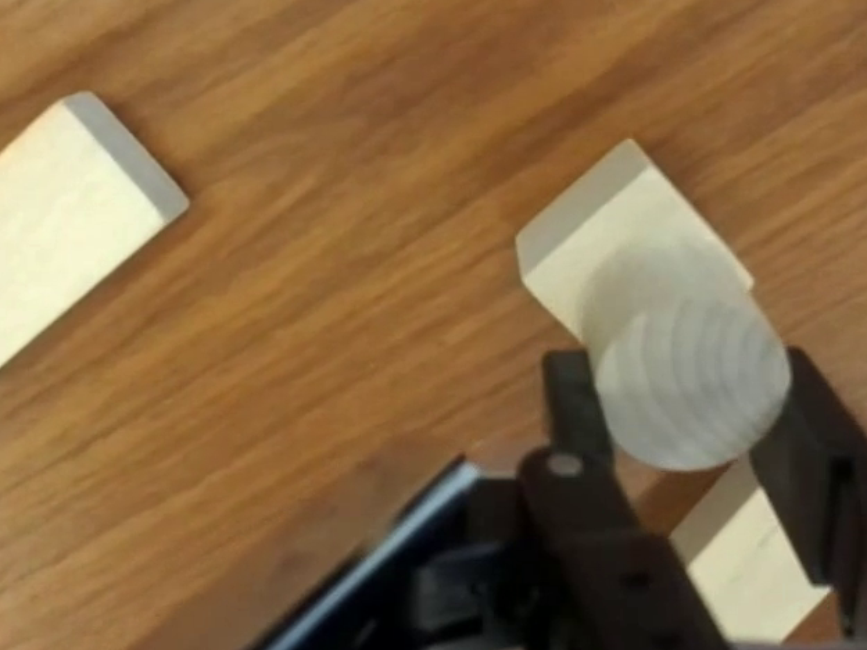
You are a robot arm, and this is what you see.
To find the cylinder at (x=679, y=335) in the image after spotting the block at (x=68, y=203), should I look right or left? Right
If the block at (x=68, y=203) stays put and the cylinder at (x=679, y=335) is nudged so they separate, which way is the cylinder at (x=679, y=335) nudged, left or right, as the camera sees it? Right
